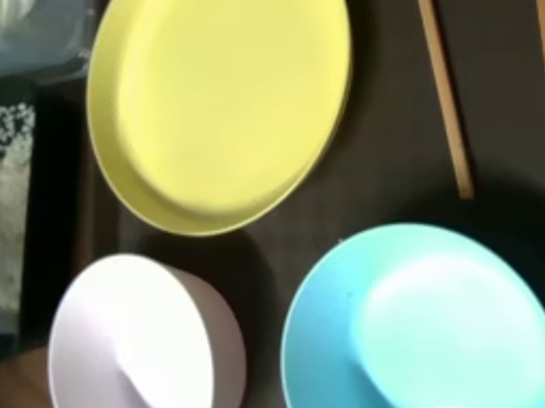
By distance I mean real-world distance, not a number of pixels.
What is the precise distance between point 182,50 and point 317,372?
0.686ft

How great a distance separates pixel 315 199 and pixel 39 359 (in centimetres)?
23.6

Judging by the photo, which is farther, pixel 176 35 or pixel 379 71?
pixel 176 35

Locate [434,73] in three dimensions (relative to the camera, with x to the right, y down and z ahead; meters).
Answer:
(0.077, -0.062, 0.326)

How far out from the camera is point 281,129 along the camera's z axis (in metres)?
0.37

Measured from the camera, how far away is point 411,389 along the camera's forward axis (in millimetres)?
325

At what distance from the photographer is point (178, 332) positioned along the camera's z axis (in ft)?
1.28

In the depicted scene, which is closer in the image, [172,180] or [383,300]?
[383,300]

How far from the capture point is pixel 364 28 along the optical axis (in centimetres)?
35.2

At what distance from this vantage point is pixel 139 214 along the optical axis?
1.318 ft

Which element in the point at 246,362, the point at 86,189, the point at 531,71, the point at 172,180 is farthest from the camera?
the point at 86,189

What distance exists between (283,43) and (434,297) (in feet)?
0.52

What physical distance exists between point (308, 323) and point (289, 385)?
2.8 centimetres

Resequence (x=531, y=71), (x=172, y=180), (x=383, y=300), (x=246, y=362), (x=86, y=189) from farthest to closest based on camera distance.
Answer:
(x=86, y=189) > (x=172, y=180) > (x=246, y=362) > (x=383, y=300) > (x=531, y=71)

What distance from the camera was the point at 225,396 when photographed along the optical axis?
1.154 feet

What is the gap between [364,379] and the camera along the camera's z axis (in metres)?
0.33

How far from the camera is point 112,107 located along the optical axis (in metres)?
0.43

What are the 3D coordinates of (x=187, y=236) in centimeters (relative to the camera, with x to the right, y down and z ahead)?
(-4.7, 1.7, 38.4)

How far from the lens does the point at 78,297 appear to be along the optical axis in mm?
393

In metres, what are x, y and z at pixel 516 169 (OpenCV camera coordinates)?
(0.107, -0.015, 0.306)

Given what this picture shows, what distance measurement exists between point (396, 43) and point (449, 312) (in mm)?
132

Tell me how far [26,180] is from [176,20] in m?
0.17

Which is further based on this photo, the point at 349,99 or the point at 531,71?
the point at 349,99
